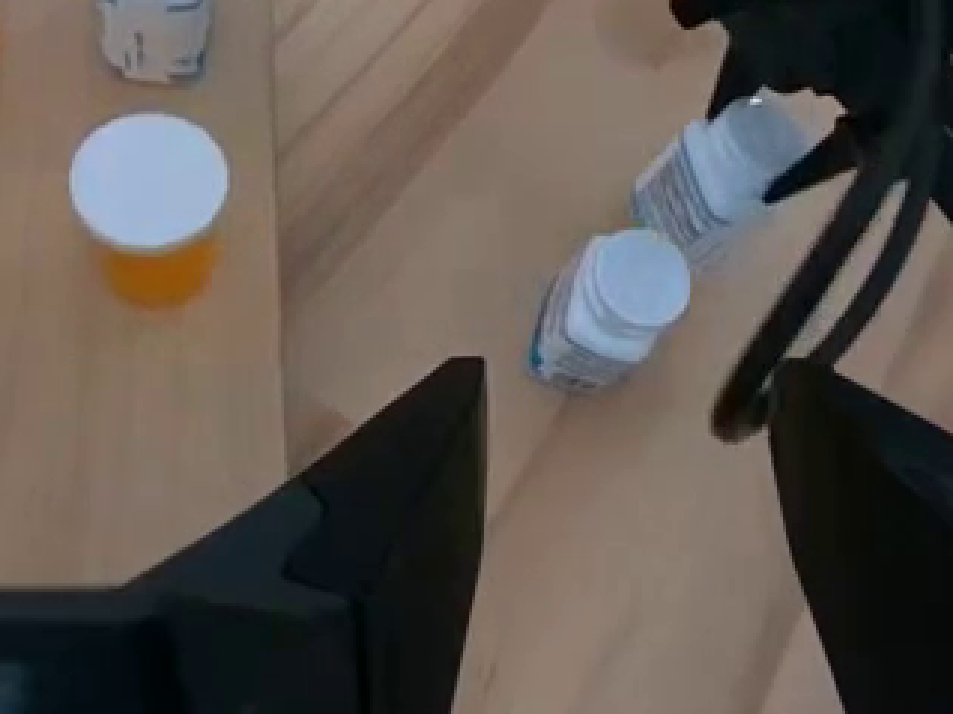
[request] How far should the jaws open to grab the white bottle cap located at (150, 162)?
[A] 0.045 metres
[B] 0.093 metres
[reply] A
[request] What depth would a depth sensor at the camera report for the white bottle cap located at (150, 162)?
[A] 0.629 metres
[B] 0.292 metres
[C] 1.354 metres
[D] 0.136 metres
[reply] B
